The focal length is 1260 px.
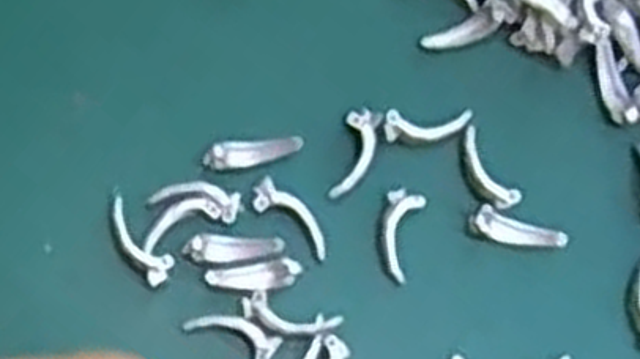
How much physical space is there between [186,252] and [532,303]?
7.6 centimetres

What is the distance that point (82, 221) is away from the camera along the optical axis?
27.1 cm

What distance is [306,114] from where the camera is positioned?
0.281 m

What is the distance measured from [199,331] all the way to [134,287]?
1.7 centimetres

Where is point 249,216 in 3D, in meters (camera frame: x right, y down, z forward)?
(-0.015, 0.008, 0.274)

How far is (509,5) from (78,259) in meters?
0.112

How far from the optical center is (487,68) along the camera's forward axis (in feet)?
0.954

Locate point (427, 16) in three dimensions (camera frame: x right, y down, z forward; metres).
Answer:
(0.025, -0.038, 0.292)

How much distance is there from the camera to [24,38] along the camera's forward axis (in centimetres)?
27.7

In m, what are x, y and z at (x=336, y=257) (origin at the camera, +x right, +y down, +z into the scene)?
(0.003, 0.017, 0.277)

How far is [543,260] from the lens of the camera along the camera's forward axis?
28.2 cm

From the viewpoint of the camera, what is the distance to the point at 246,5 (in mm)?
285

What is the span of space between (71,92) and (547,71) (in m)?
0.108

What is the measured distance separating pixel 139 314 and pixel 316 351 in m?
0.038

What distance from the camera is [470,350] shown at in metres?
0.276

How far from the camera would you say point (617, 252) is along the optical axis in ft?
0.934

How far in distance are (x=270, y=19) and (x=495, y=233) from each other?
69 mm

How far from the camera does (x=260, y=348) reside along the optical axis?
0.878 feet
